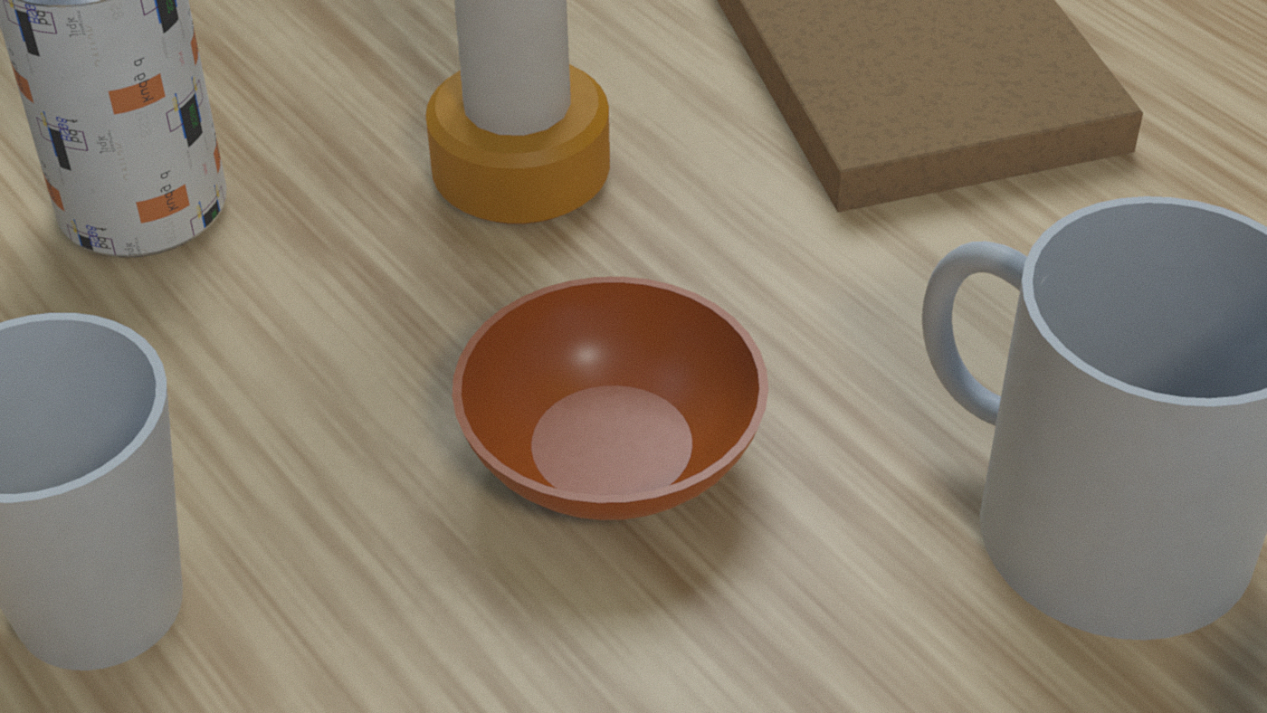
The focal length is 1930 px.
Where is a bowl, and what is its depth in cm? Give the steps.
Position in the image: (610, 395)
Edges: (452, 398), (766, 398)
Size in pixels = 766 - 452 = 314 px
True size: about 10.4 cm
Depth = focal length * true size / size in pixels = 1930 * 10.4 / 314 = 63.9 cm
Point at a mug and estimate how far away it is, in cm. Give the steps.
Position in the image: (1105, 453)
Edges: (1094, 204), (1094, 633)
Size in pixels = 633 - 204 = 429 px
True size: about 13.4 cm
Depth = focal length * true size / size in pixels = 1930 * 13.4 / 429 = 60.3 cm
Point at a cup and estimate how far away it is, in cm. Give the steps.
Position in the image: (102, 524)
Edges: (91, 315), (91, 670)
Size in pixels = 670 - 315 = 355 px
True size: about 11.1 cm
Depth = focal length * true size / size in pixels = 1930 * 11.1 / 355 = 60.3 cm
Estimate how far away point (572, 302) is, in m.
0.678
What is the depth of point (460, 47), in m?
0.720
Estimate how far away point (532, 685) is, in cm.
59.6
